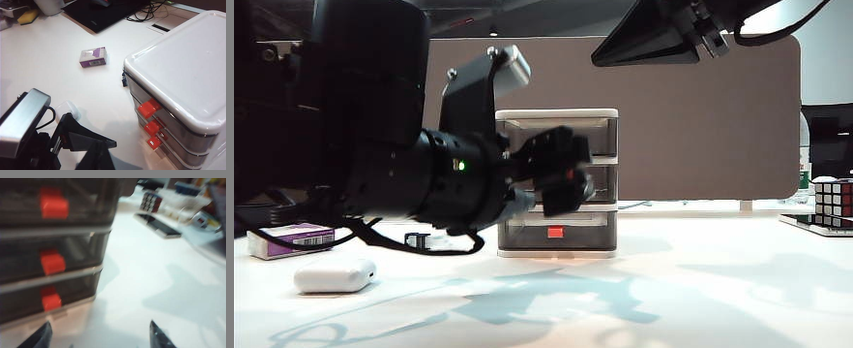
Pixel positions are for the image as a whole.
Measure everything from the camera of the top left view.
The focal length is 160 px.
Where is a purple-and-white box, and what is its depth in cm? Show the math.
Pixel: (93, 58)
Edge pixels: (79, 59), (106, 55)
Apparent span = sqrt((106 - 79)**2 + (59 - 55)**2) = 27 px
Physical span ~ 8.0 cm
Depth = focal length * physical span / apparent span = 160 * 8.0 / 27 = 47.4 cm
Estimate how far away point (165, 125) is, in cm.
19.5
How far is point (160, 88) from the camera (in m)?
0.17
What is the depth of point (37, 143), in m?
0.22
